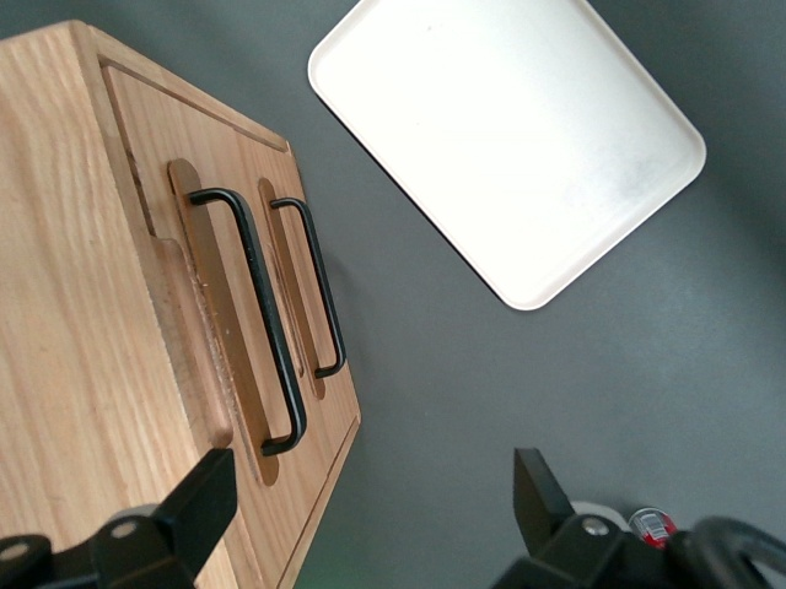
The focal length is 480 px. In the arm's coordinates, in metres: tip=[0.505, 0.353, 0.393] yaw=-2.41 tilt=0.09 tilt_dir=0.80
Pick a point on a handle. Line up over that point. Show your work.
Handle: pixel (252, 248)
Going straight down, the gripper lands at: (422, 293)
Gap right in the image ≈ -0.088 m
Gap up in the image ≈ 0.064 m
Image right, in the arm's axes = (cos(yaw), sin(yaw)) = (cos(-2.41), sin(-2.41)) = (-0.744, -0.668)
Image up, in the arm's axes = (-sin(yaw), cos(yaw)) = (0.668, -0.744)
Move = gap right * image right + gap up * image up = -0.088 * (-0.744, -0.668) + 0.064 * (0.668, -0.744) = (0.108, 0.011) m
New position = tip + move = (0.505, 0.353) + (0.108, 0.011) = (0.613, 0.364) m
Distance to move = sqrt(0.108^2 + 0.011^2) = 0.109 m
Lined up to begin with (within 0.02 m)? 0.109 >= 0.02, so no
